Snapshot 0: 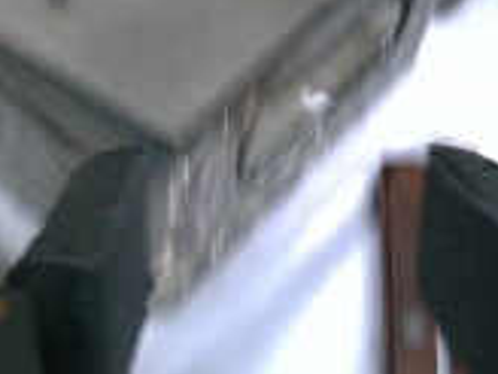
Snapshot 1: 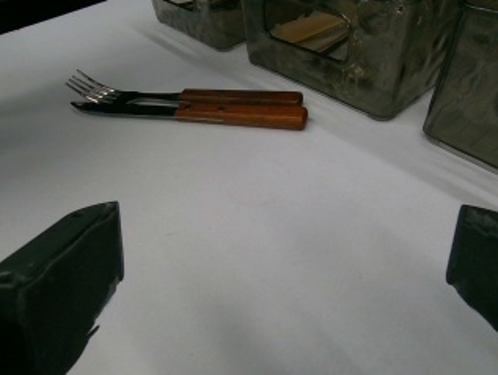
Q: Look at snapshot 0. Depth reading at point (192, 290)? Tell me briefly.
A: Maybe 20.1 centimeters.
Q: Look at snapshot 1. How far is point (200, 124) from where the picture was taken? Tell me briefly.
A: It's roughly 25.3 centimeters from the lens.
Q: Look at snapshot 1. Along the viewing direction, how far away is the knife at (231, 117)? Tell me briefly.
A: I'd estimate 24.3 centimeters.
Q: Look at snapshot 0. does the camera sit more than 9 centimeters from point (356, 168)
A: yes
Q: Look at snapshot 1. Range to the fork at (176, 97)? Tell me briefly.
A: The camera is 27.5 centimeters from the fork at (176, 97).
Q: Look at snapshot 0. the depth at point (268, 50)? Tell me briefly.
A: Point (268, 50) sits about 25.8 centimeters away.
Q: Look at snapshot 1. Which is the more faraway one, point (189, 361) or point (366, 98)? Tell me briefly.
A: Farther: point (366, 98)
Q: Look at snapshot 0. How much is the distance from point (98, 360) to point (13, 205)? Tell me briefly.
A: Looks like 14.7 centimeters.
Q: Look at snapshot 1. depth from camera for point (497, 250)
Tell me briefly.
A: Around 7.0 centimeters.
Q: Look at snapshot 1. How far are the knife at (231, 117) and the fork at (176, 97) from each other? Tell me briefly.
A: Close to 6.1 centimeters.
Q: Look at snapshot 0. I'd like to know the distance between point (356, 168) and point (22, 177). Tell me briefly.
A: Estimated: 11.2 centimeters.
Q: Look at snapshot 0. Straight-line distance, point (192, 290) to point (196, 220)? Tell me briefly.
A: I get 4.1 centimeters.
